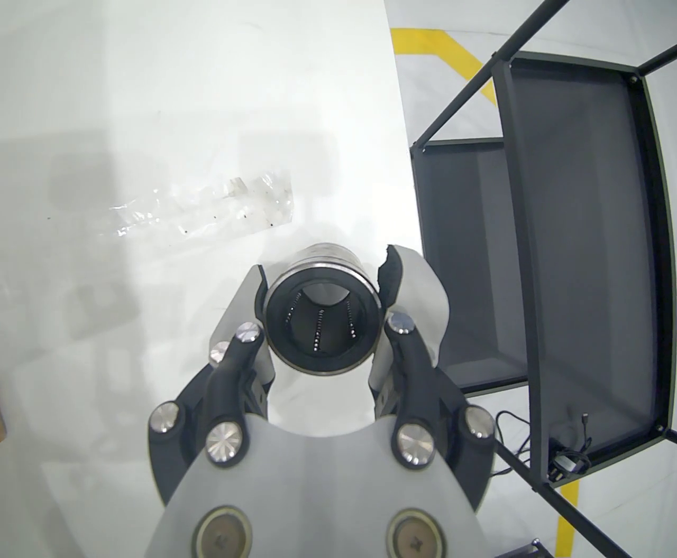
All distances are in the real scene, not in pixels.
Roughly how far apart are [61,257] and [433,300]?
0.224m

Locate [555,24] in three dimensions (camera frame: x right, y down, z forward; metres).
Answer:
(0.896, -0.976, 0.835)

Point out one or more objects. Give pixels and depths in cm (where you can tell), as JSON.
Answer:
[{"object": "metal cylindrical bearing", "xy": [325, 325], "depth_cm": 12.8}, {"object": "clear plastic bag", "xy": [206, 208]}]

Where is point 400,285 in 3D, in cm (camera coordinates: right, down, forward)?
(2.8, 0.5, 9.8)

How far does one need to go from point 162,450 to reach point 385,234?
6.33 inches

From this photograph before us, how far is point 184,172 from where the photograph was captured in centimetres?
16.2

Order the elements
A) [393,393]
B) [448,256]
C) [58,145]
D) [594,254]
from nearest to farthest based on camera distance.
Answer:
[393,393] → [58,145] → [594,254] → [448,256]

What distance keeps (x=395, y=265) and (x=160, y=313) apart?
15.4cm

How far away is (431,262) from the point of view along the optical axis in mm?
770

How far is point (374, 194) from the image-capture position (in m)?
0.176

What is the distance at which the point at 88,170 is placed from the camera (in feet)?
0.509

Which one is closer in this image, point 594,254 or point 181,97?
point 181,97

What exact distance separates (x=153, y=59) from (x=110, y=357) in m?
0.200

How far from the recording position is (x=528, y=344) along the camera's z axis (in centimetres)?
42.5

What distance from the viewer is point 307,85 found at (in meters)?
0.166

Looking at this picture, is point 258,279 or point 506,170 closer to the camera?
point 258,279

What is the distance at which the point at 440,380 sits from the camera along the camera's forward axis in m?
0.079

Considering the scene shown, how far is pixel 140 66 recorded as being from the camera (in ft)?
0.504
